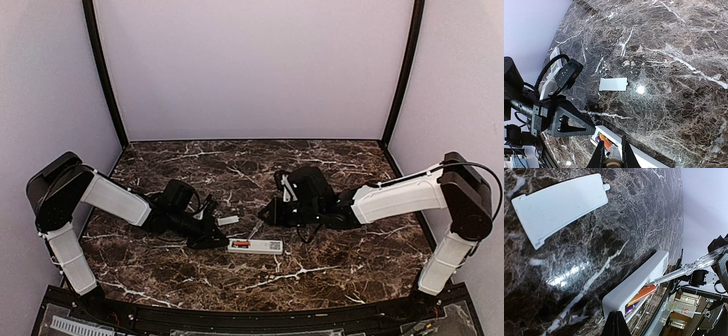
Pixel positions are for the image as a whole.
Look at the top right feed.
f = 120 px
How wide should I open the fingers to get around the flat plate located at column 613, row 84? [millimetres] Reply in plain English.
The flat plate located at column 613, row 84 has a width of 24 mm.
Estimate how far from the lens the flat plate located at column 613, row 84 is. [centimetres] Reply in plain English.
The camera is separated from the flat plate located at column 613, row 84 by 22.4 cm.
